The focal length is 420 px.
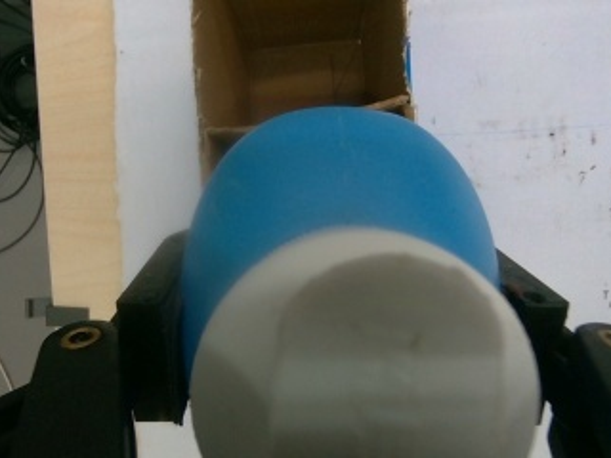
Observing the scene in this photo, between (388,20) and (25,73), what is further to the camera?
(25,73)

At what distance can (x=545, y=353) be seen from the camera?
7.7cm

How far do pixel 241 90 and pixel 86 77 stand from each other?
0.181 metres

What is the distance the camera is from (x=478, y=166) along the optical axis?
0.349 meters

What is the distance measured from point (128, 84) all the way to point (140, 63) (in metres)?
0.021

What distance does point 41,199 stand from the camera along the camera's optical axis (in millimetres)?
1056

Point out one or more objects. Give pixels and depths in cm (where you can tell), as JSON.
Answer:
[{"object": "blue bottle", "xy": [340, 201]}, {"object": "white cap", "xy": [365, 348], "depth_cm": 5.6}]

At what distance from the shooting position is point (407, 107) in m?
0.189

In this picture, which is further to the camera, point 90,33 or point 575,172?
point 90,33

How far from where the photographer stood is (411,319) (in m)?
0.057

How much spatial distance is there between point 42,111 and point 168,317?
1.345 feet

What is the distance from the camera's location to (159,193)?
0.367m

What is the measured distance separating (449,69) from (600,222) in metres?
0.174

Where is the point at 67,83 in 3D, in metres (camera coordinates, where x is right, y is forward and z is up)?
(-0.227, 0.381, 0.140)

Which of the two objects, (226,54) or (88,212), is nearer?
(226,54)

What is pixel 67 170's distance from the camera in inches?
15.23

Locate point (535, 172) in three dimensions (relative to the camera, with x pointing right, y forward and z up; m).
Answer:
(0.187, 0.348, 0.046)

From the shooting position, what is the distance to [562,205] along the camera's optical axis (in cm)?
34.8
